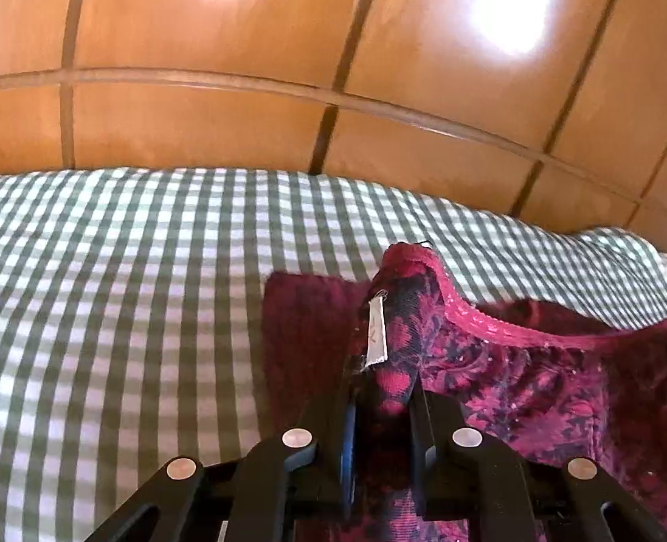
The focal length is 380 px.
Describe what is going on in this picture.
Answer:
A black two-fingered gripper is at a dark red and black floral piece of fabric, which has a small pale tag on it. The fabric rests on a green and white checked cloth. Behind it is a shiny orange-brown surface divided into panels, with a bright reflection near the top.
How far is the spot at pixel [321, 20] from where the picture was taken, in cm?
Answer:
40.4cm
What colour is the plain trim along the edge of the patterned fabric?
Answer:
Pinkish red
Can you tell if the white label at pixel [377, 331] is more than 20cm away from the camera?
Answer:
No
depth from camera for point [365, 235]
Measure in cm.
Answer:
45.2cm
how far apart the white label at pixel [377, 331] and the spot at pixel [321, 20]
Measure in cm.
Answer:
45.2cm
